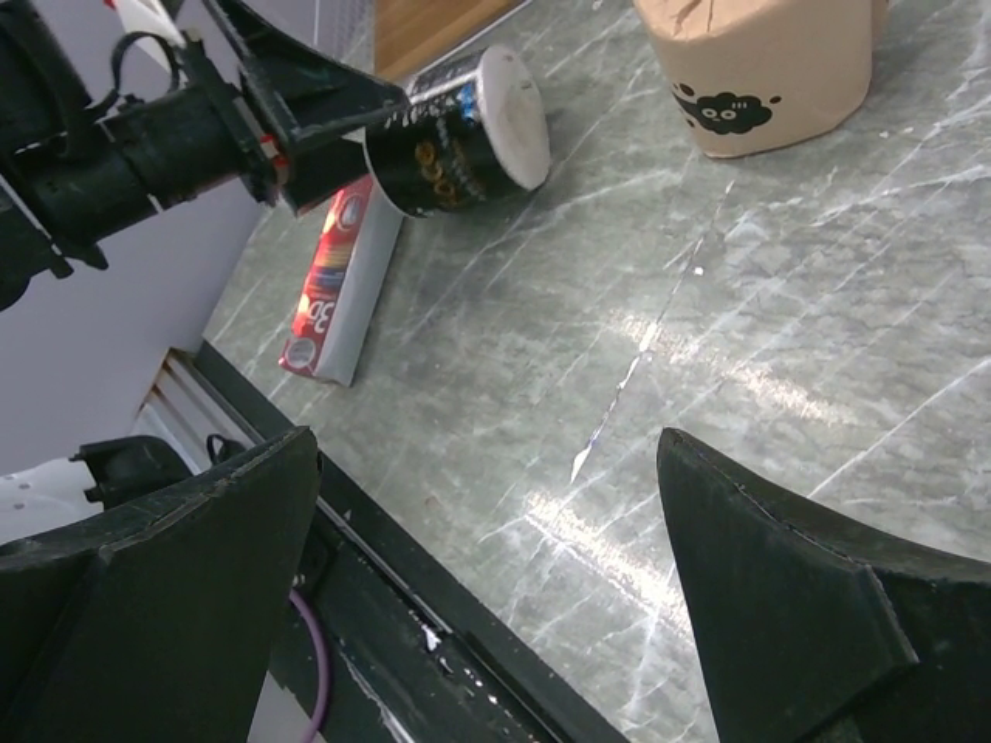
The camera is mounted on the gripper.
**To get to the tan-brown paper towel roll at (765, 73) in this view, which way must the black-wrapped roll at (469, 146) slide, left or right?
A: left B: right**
B: right

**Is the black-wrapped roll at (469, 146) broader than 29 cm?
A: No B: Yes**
A: No

